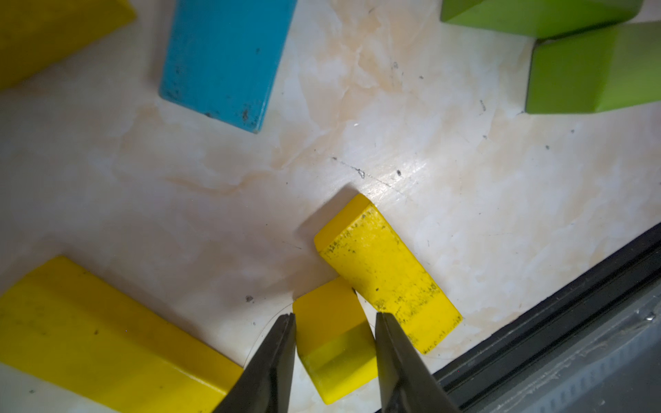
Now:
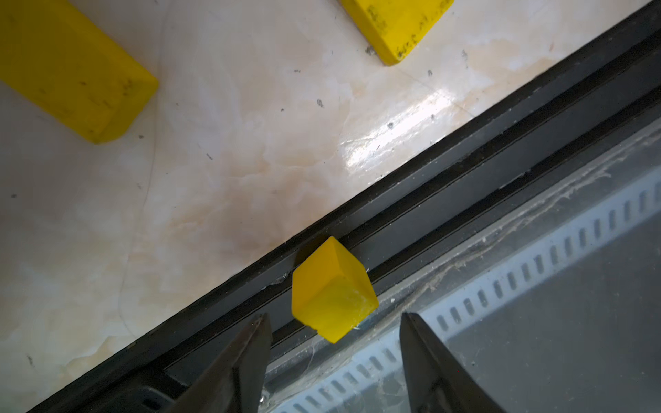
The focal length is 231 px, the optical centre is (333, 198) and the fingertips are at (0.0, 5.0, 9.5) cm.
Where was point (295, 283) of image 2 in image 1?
out of view
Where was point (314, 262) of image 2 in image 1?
out of view
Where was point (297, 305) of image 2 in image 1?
out of view
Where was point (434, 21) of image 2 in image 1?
[449, 332]
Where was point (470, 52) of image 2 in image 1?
[467, 317]
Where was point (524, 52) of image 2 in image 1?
[503, 311]
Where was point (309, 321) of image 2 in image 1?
out of view
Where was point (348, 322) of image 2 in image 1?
out of view
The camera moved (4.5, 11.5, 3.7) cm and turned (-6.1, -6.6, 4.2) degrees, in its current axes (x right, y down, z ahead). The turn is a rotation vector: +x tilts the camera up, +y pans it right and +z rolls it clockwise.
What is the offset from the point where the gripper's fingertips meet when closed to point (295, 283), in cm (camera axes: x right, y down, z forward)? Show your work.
Same point in image 1: out of view, so can't triangulate
Depth by eye ≈ 11.9 cm
Right of the camera ≈ -2.0 cm
Down from the camera ≈ 4.1 cm
From the fingertips = (right, down, depth) - fingertips = (-2.0, 4.1, 11.9) - (0.0, 5.0, 9.5) = (-2.0, -0.9, 2.4) cm
If I closed now, would that point be between the fingertips? no
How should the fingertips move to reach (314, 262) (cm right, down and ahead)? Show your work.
Same point in image 1: out of view, so can't triangulate
Depth by eye ≈ 11.7 cm
Right of the camera ≈ -0.9 cm
Down from the camera ≈ 3.1 cm
From the fingertips = (right, down, depth) - fingertips = (-0.9, 3.1, 11.7) - (0.0, 5.0, 9.5) = (-0.9, -1.9, 2.2) cm
If I closed now, would that point be between the fingertips? no
